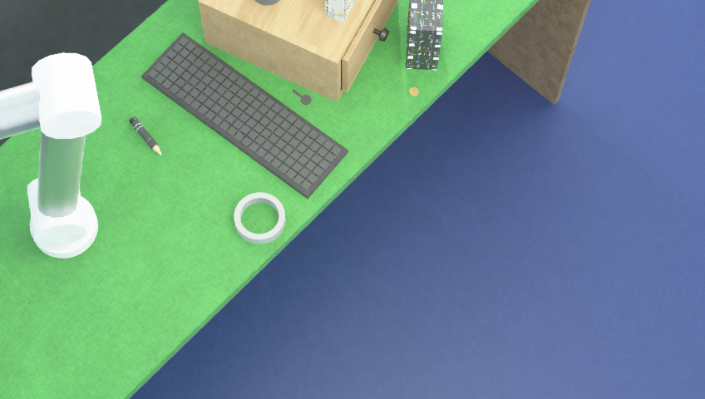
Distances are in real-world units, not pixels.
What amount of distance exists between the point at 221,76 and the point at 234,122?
4.15 inches

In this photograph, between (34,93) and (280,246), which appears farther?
(280,246)

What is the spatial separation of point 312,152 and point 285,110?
10.8cm

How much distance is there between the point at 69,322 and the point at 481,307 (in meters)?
1.236

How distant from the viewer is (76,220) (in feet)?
8.629

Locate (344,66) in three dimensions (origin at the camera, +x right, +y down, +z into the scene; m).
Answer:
(-0.015, -0.261, 2.760)

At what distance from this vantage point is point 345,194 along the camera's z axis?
12.080ft

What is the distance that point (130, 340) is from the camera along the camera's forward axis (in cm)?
267.2

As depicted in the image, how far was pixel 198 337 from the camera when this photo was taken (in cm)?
352.9

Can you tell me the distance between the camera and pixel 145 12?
3495 millimetres

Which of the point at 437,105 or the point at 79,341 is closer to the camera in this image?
the point at 79,341

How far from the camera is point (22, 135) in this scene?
2.835 m

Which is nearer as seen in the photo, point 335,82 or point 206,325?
point 335,82

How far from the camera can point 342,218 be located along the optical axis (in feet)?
11.994

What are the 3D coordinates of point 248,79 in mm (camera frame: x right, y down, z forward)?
(-211, -245, 2874)

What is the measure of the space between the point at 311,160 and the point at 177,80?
1.074ft

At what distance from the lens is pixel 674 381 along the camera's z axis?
137.66 inches
